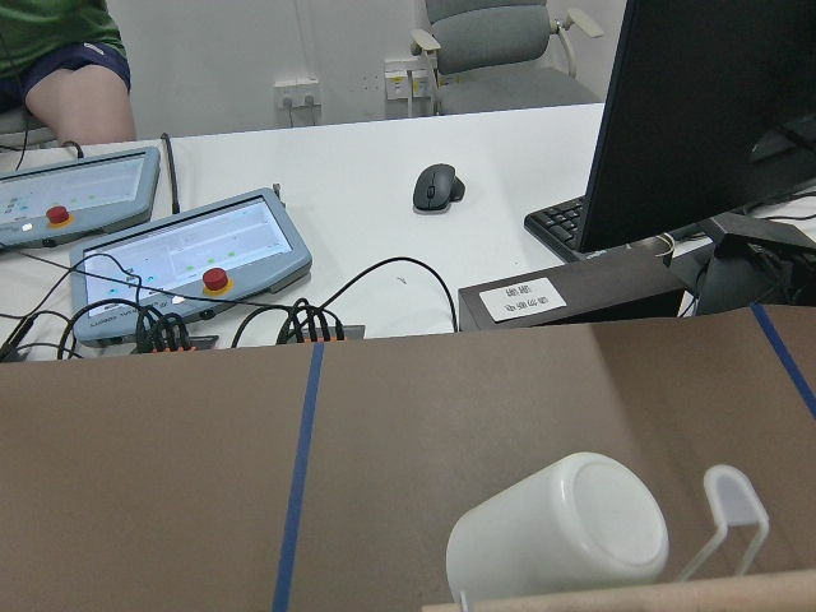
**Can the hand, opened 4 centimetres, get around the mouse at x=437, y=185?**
no

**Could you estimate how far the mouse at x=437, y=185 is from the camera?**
The camera is 34.6 inches from the mouse at x=437, y=185.

